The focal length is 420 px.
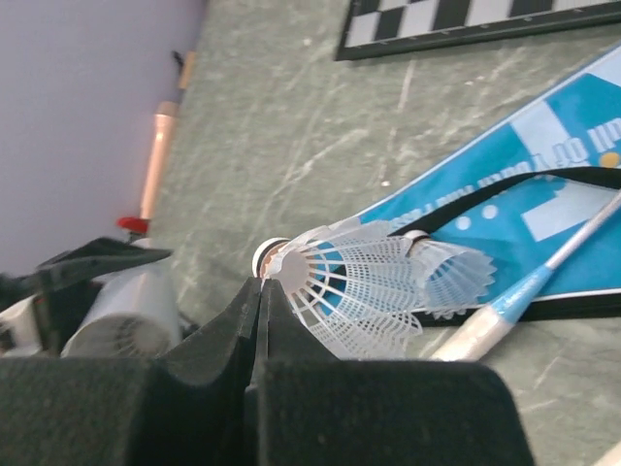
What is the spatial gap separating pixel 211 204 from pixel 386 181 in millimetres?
327

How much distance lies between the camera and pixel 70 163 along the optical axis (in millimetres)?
729

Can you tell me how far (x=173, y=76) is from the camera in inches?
32.64

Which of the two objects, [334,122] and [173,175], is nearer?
[334,122]

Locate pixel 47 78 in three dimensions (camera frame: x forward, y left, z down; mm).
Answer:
(676, 447, -263)

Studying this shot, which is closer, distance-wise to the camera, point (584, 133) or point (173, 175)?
point (584, 133)

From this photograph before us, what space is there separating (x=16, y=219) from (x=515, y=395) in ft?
2.522

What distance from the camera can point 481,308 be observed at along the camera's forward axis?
1.099 ft

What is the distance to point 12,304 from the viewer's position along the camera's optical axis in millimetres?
357

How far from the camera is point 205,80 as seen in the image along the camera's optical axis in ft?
2.472

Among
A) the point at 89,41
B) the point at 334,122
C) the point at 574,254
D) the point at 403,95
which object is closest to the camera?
the point at 574,254

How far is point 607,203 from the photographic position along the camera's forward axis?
0.999 feet

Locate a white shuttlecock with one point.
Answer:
(346, 282)

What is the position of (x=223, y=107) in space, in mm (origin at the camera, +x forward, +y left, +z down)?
(691, 146, -210)

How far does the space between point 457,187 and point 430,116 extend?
9.0cm

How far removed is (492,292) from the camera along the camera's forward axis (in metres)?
0.348

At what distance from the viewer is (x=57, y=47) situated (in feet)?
2.225

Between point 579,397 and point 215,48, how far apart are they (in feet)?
2.377
